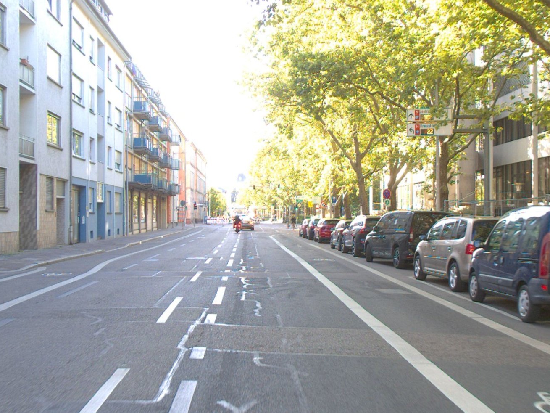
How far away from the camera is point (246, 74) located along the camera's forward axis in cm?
5282

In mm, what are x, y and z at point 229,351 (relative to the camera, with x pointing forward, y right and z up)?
(7616, -514, -1551)

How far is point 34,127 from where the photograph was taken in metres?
28.9

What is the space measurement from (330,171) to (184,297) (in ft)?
168

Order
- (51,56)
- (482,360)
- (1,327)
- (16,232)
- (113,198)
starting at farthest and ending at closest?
(113,198)
(51,56)
(16,232)
(1,327)
(482,360)

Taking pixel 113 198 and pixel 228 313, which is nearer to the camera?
pixel 228 313

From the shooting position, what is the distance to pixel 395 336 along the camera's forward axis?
8.66 meters

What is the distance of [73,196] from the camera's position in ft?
112

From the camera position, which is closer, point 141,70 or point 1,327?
point 1,327

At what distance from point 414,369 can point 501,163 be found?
54.1m

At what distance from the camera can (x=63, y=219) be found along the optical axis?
111 feet

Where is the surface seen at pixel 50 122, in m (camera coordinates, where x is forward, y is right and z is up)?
(34.00, -11.30, 4.01)

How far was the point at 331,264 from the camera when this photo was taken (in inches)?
823

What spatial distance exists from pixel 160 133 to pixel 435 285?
5713 cm

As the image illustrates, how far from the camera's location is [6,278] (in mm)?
16660

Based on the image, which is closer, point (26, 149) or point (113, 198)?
point (26, 149)

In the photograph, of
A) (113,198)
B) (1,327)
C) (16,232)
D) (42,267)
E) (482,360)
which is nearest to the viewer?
(482,360)

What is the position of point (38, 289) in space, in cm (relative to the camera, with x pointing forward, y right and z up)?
(1391, -489, -162)

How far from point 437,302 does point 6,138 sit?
60.9 feet

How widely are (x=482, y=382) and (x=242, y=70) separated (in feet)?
157

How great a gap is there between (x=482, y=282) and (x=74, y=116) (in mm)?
27109

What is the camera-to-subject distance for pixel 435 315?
1062 centimetres

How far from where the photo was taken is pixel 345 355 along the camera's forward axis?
737 cm
